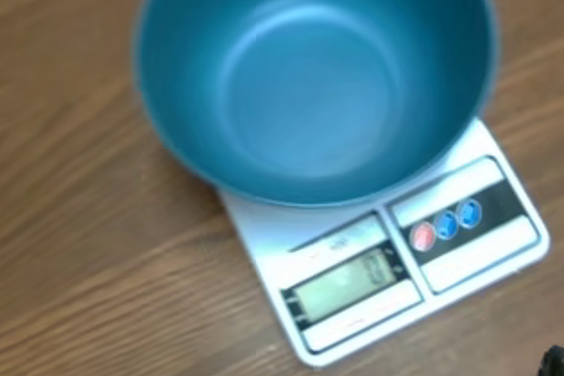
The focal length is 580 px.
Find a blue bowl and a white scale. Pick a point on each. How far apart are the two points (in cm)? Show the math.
Blue bowl: pixel (317, 49), depth ≈ 34.5 cm
White scale: pixel (369, 264), depth ≈ 31.8 cm
Difference in the image plane ≈ 12.6 cm
Depth difference = 34.5 - 31.8 = 2.7 cm
Total distance = √(difference in the image plane² + depth difference²) = √(12.6² + 2.7²) = 12.9 cm
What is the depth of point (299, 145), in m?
0.33
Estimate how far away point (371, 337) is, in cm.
31.0
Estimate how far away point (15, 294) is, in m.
0.35
